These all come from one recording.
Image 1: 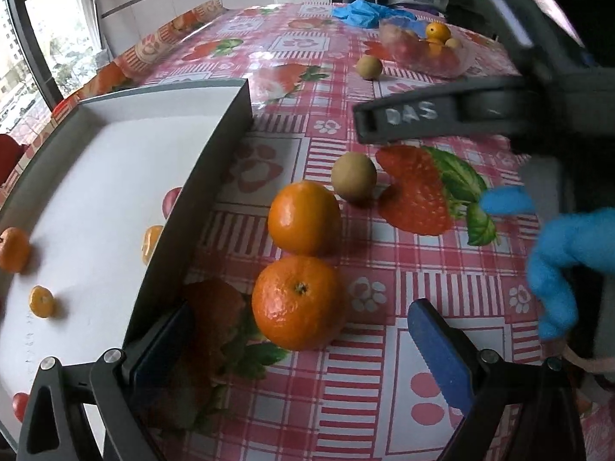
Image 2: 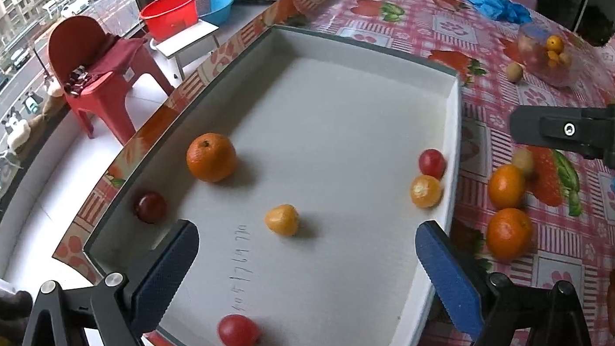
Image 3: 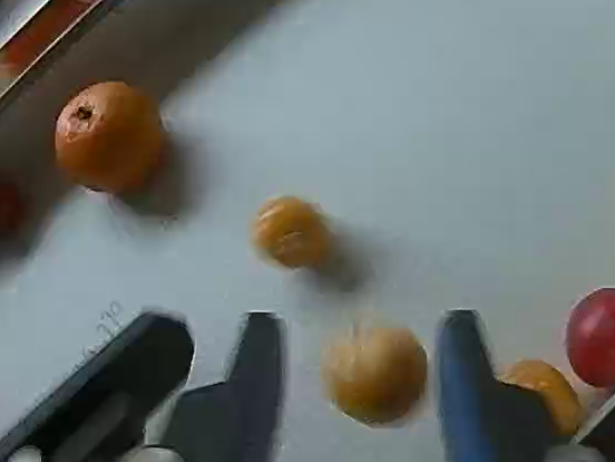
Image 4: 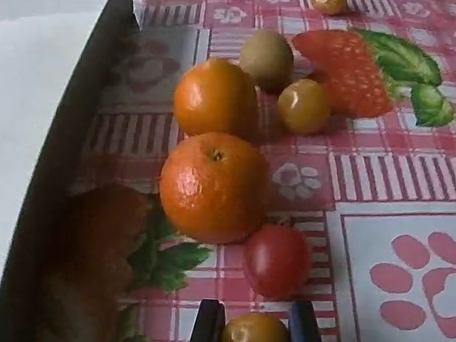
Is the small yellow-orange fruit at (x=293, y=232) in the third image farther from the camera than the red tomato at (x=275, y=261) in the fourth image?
Yes

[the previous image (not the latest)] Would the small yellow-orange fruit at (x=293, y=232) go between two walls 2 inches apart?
Yes

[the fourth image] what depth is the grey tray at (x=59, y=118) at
Roughly 5.8 inches

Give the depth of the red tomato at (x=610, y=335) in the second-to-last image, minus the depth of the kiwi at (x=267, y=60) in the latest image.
-1.6 inches

